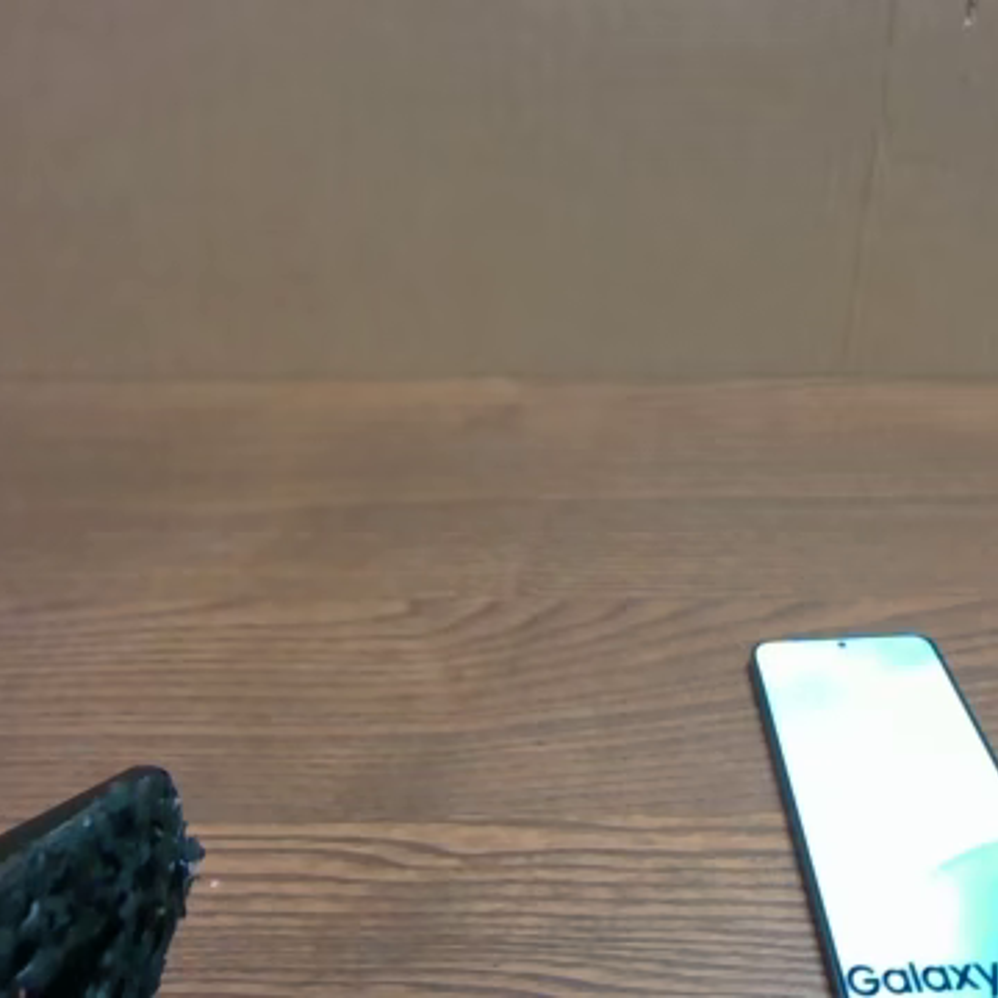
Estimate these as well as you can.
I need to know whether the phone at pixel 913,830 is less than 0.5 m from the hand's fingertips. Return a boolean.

true

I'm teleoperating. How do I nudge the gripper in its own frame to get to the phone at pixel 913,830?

0.091 m right; 0.147 m down; 0.139 m forward

